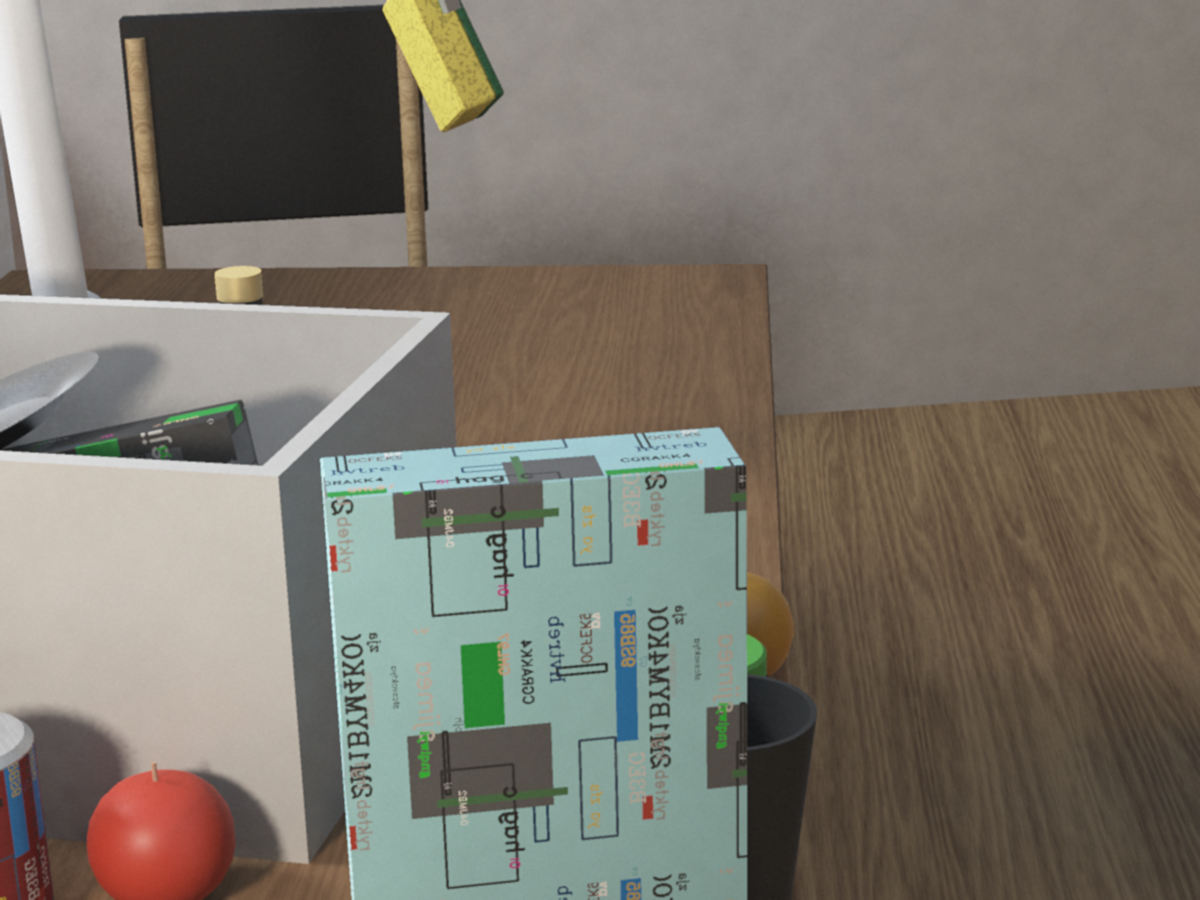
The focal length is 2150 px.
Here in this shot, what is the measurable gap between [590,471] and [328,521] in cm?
11.2

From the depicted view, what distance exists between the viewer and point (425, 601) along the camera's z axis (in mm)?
912

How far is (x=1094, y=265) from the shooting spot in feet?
12.96

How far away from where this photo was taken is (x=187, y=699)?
1.13 metres

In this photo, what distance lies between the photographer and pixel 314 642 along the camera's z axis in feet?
3.73

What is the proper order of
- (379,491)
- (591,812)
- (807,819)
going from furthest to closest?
(807,819)
(591,812)
(379,491)

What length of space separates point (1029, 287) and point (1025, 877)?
1747mm

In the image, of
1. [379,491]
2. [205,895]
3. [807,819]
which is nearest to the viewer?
[379,491]

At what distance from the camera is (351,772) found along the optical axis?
933 mm

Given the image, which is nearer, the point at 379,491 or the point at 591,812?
the point at 379,491

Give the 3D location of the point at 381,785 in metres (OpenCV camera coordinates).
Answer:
(-0.095, 0.146, 0.937)

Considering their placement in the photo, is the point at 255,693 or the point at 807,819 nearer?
the point at 255,693

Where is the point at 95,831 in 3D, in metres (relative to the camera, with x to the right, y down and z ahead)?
(-0.254, 0.192, 1.082)

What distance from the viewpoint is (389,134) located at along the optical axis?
3120 millimetres

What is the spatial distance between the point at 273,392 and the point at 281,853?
34.4 cm

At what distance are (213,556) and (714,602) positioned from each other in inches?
11.61

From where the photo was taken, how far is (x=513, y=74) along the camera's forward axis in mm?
3682

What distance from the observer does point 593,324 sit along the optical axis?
210.5 centimetres

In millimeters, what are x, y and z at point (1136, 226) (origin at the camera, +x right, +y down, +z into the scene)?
(982, -409, 3936)

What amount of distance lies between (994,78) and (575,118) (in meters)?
0.75

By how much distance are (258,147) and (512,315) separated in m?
1.08

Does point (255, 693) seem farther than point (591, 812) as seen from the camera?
Yes

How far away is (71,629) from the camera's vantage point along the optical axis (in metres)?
1.13
